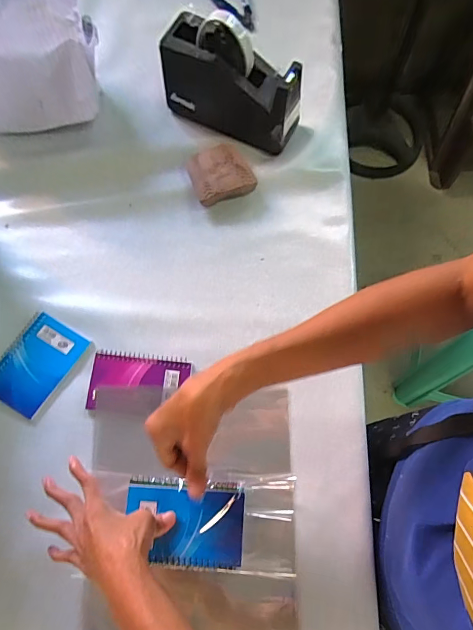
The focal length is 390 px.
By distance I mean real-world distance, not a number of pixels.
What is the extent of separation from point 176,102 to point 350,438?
0.599m

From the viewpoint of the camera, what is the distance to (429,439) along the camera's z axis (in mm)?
410

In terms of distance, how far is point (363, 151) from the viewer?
2.012m

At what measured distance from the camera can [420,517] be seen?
330mm

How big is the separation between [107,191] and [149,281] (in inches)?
7.10

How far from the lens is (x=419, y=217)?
1.916m

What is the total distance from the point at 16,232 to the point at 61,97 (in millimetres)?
205

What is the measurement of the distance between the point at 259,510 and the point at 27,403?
342mm

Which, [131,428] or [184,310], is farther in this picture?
[184,310]

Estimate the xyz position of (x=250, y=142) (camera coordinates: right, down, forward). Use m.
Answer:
(0.021, -0.244, 0.732)

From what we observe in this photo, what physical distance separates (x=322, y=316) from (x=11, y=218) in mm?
535

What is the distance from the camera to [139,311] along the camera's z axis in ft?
1.899

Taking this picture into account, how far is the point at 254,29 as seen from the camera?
873 millimetres

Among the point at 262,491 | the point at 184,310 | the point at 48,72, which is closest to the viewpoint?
the point at 262,491

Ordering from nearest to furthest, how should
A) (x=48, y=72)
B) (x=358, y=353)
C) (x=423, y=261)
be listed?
1. (x=358, y=353)
2. (x=48, y=72)
3. (x=423, y=261)

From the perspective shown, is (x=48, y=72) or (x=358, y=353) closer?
(x=358, y=353)

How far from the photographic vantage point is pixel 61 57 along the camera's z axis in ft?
2.176

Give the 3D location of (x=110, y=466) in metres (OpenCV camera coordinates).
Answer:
(-0.165, 0.202, 0.460)

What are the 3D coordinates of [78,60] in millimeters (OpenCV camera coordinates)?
(-225, -325, 677)

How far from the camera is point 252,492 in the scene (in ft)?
1.484

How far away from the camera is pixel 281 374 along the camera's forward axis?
0.343 m

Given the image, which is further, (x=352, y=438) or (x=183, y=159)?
(x=183, y=159)

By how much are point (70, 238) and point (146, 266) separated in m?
0.128
